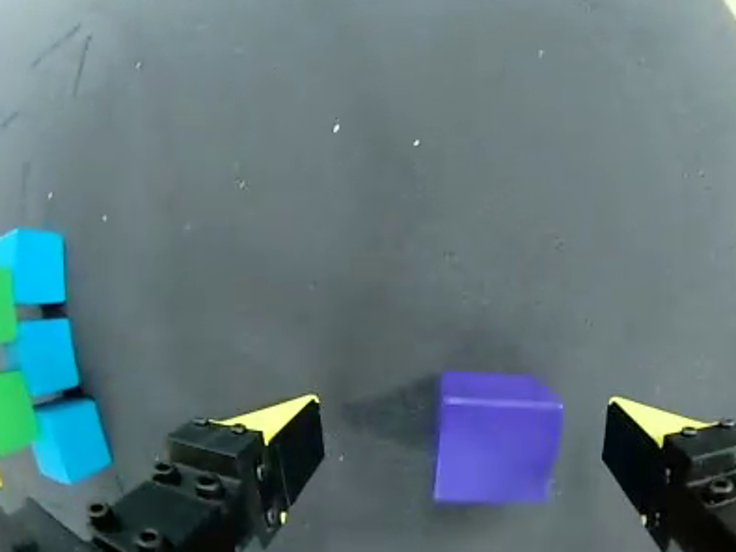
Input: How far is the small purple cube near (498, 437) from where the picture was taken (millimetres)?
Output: 84 millimetres
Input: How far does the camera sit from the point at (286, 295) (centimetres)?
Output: 12.4 centimetres
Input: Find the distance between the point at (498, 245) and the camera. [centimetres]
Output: 11.4 centimetres
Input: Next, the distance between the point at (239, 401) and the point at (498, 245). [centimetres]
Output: 10.1 centimetres
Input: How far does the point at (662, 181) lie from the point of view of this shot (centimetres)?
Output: 10.5 centimetres
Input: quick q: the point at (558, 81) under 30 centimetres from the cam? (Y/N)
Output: Y
